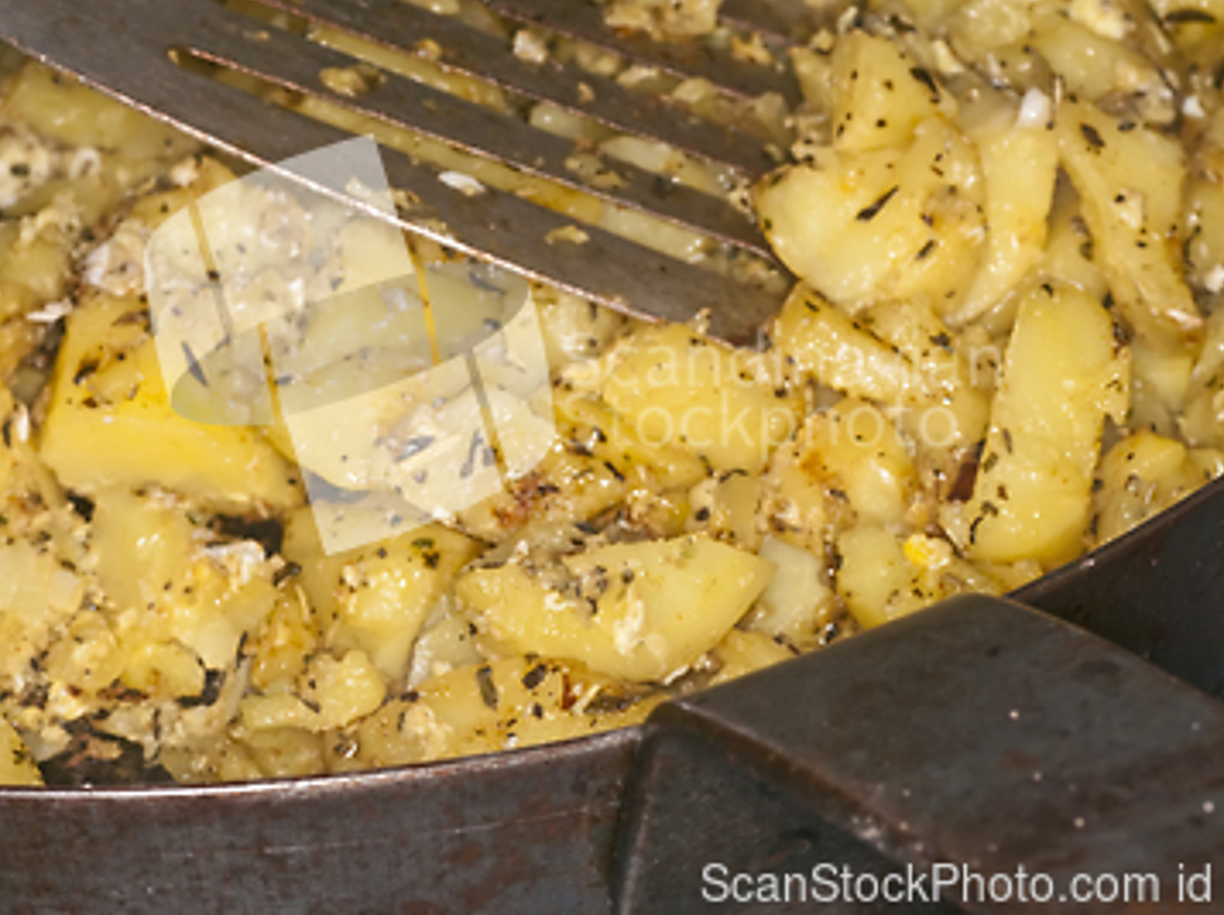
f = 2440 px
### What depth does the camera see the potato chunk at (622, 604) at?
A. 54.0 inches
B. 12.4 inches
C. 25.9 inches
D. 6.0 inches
B

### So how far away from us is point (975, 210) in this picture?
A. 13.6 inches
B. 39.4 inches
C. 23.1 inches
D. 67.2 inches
A

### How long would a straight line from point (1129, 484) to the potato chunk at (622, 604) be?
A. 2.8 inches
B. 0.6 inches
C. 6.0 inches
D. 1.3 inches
A

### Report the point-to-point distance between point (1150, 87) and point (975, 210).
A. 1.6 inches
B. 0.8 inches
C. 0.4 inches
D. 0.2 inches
A

